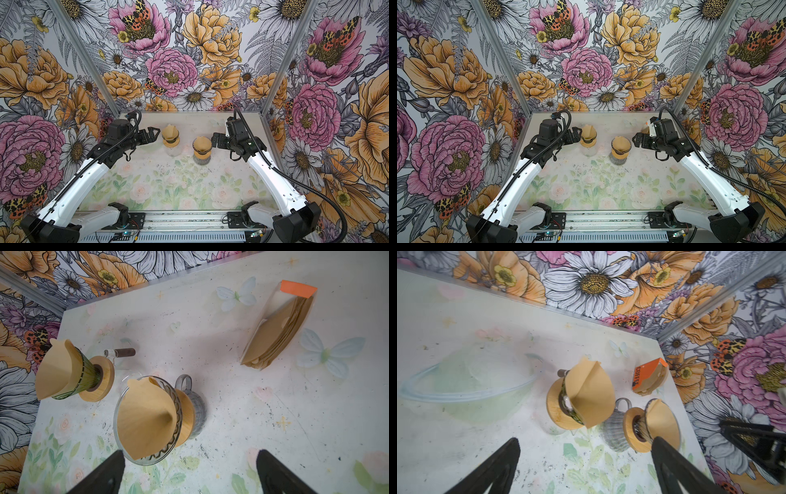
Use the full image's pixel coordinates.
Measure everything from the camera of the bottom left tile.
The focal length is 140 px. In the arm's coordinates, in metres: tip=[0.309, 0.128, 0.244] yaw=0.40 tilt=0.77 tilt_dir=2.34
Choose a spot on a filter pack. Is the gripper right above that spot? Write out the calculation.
Filter pack: pixel (275, 335)
Spot straight below the gripper: (224, 428)
Gap right in the picture ≈ 0.110 m
Gap up in the picture ≈ 0.159 m
Picture right, in the arm's axes = (cos(yaw), sin(yaw)) = (cos(0.40), sin(0.40)) = (0.921, 0.389)
Picture up, in the arm's axes = (-sin(yaw), cos(yaw)) = (-0.389, 0.921)
Move = gap right × picture right + gap up × picture up = 0.110 × (0.921, 0.389) + 0.159 × (-0.389, 0.921) = (0.039, 0.189) m
Target = tip + move = (0.309, 0.128) + (0.039, 0.189) = (0.348, 0.317) m
Length of the move = √(0.039² + 0.189²) = 0.193 m
Lined up (within 0.02 m)? 0.193 ≥ 0.02, so no
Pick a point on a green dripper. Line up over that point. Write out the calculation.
Green dripper: pixel (84, 379)
Spot straight below the gripper: (224, 428)
Gap right in the picture ≈ -0.227 m
Gap up in the picture ≈ 0.088 m
Picture right, in the arm's axes = (cos(yaw), sin(yaw)) = (cos(0.40), sin(0.40)) = (0.921, 0.389)
Picture up, in the arm's axes = (-sin(yaw), cos(yaw)) = (-0.389, 0.921)
Move = gap right × picture right + gap up × picture up = -0.227 × (0.921, 0.389) + 0.088 × (-0.389, 0.921) = (-0.243, -0.007) m
Target = tip + move = (0.309, 0.128) + (-0.243, -0.007) = (0.066, 0.121) m
Length of the move = √((-0.243)² + (-0.007)²) = 0.243 m
Lined up before the move (within 0.02 m)? 0.243 ≥ 0.02, so no
